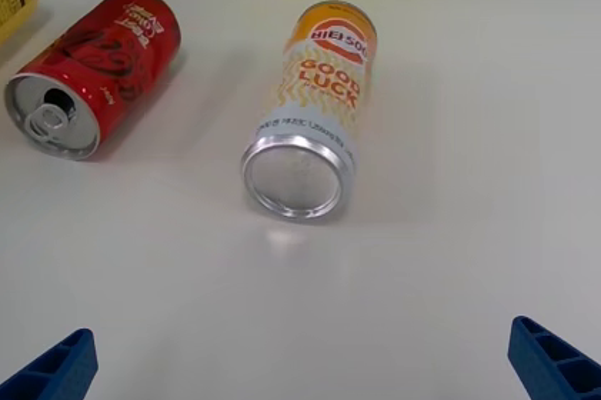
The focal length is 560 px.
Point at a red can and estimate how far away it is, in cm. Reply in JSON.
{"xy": [93, 75], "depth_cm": 27.8}
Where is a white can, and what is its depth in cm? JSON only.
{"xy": [310, 126], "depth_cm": 24.4}
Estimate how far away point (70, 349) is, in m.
0.147
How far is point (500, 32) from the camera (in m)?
0.419
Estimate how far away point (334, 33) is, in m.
0.300
